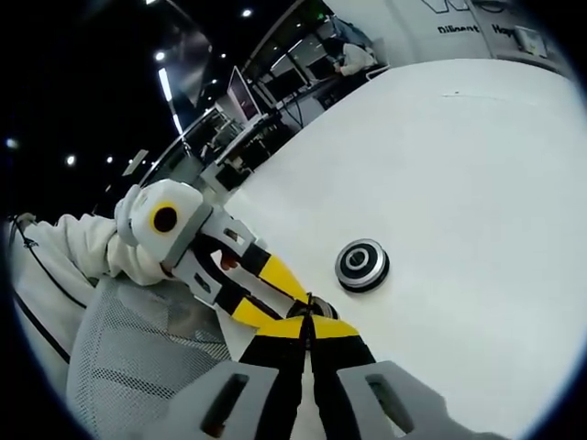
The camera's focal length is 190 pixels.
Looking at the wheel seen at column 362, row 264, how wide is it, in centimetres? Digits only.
4.1
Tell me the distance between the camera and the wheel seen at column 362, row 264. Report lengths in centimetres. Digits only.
13.6
